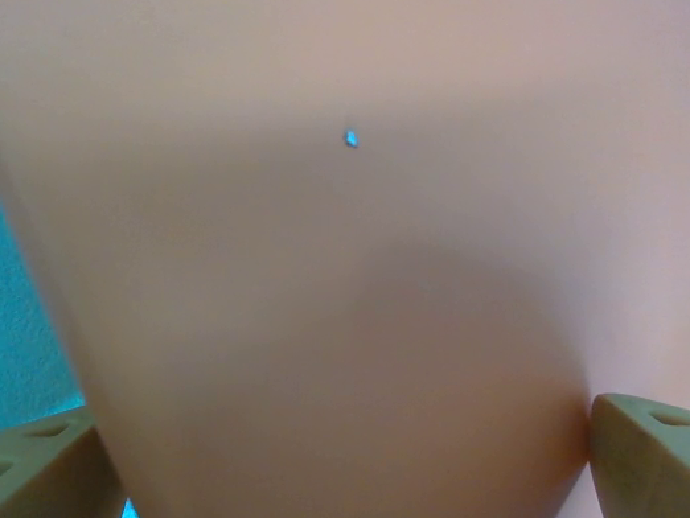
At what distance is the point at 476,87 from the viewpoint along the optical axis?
81mm

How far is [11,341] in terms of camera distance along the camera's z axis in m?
0.10

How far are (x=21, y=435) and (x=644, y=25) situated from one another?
0.416 ft

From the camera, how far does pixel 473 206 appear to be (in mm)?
83

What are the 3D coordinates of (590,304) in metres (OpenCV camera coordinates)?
(0.045, 0.008, 0.093)

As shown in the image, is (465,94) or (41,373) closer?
(465,94)

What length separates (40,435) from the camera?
8.1 cm

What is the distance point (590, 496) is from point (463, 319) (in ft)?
0.16

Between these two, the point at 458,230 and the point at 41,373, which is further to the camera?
the point at 41,373

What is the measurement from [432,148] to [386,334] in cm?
3.0

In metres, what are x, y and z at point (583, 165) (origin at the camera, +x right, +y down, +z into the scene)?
(0.042, -0.016, 0.089)

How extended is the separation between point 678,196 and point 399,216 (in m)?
0.06

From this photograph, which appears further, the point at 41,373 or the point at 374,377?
the point at 41,373

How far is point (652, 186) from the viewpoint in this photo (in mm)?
96

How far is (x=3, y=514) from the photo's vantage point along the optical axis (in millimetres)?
64

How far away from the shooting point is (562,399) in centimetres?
9.4

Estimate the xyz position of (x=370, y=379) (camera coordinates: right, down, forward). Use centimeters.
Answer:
(0.4, 1.9, 8.3)

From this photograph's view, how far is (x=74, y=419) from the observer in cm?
8.6

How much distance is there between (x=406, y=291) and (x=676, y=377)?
0.07 meters

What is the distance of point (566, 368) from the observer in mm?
94
